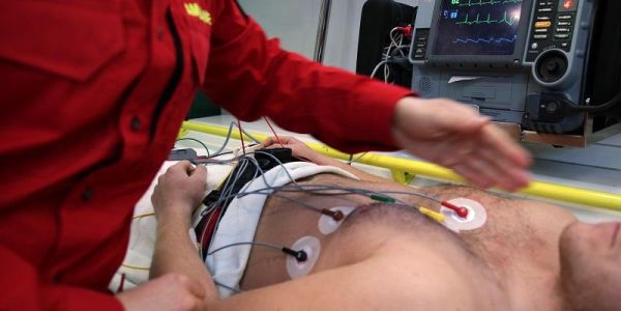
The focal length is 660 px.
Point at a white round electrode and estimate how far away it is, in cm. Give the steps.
Position in the image: (469, 220)
Edges: (442, 214), (486, 215)
Size in pixels = sqrt((486 - 442)^2 + (215 - 214)^2) = 44 px
Real size: about 5.3 cm
Distance from the camera = focal length * real size / size in pixels = 660 * 5.3 / 44 = 79.5 cm
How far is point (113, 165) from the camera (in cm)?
56.0
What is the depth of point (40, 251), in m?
0.54
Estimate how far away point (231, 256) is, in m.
0.83
